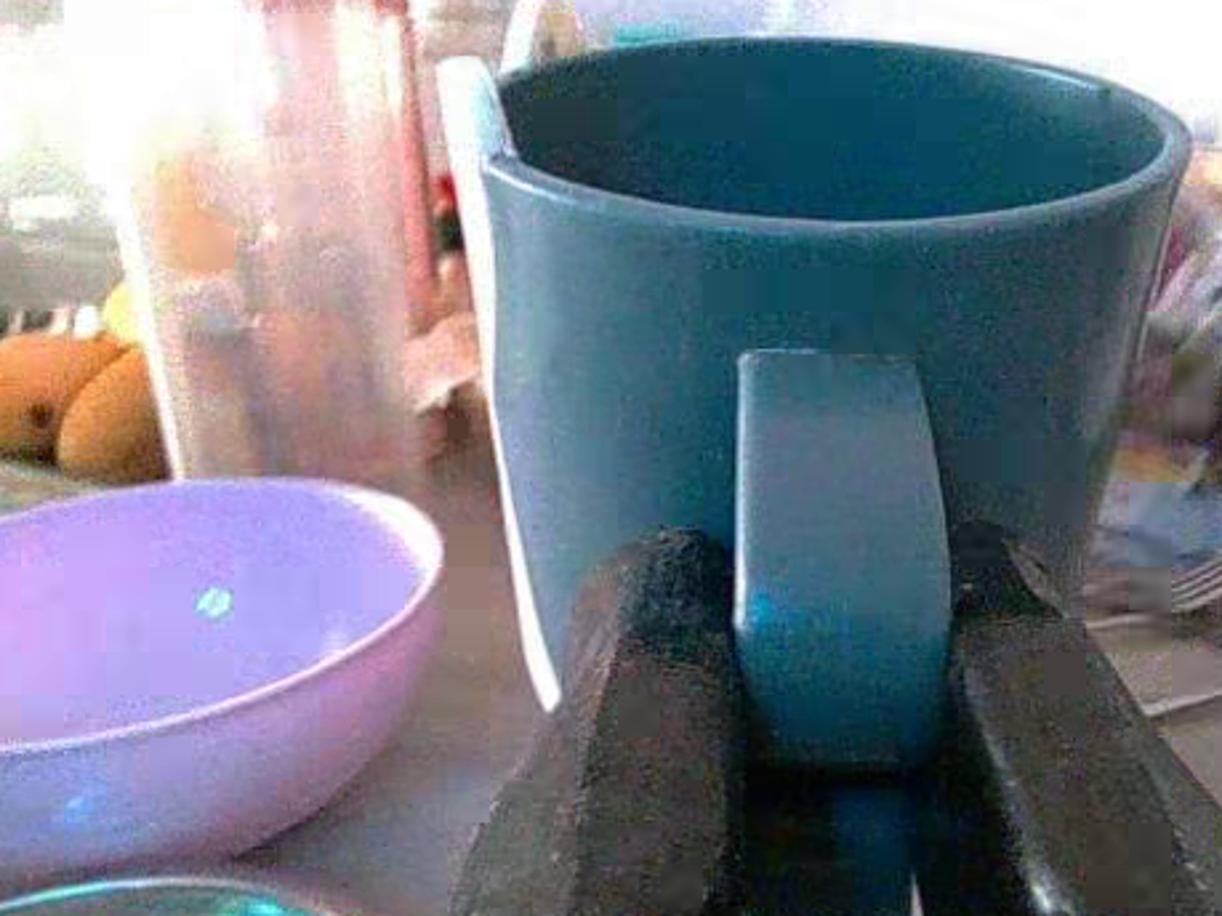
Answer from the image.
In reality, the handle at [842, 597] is 1.4 cm wide.
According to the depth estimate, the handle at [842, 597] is 7.1 cm from the camera.
